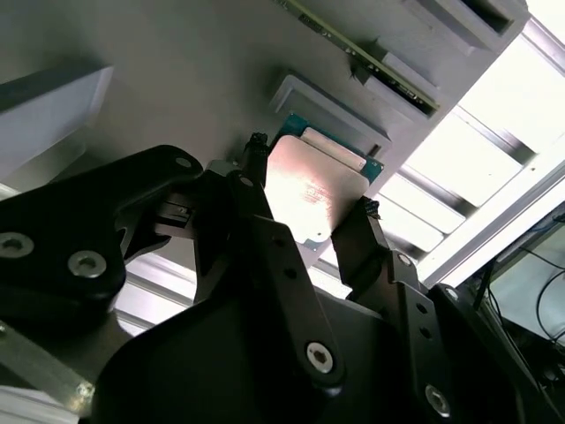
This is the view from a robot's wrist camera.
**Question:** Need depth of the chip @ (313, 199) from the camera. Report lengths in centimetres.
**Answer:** 14.5 centimetres.

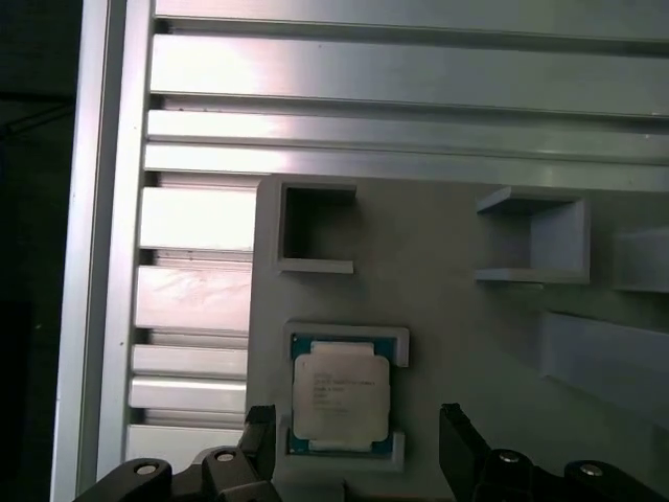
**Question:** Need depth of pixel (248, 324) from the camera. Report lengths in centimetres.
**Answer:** 20.7 centimetres.

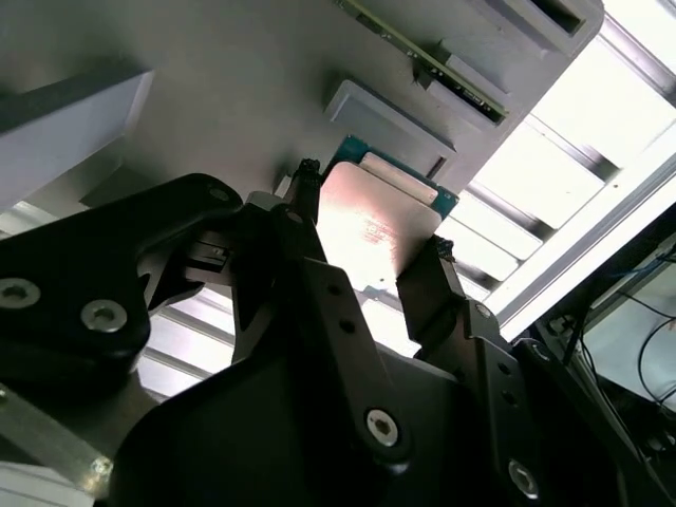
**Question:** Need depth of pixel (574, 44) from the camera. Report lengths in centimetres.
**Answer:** 14.1 centimetres.

